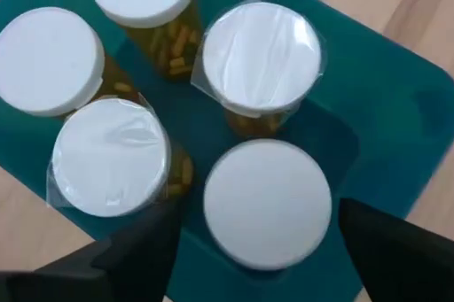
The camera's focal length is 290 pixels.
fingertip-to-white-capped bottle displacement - 1 mm to the right, 8 mm up and 9 mm back
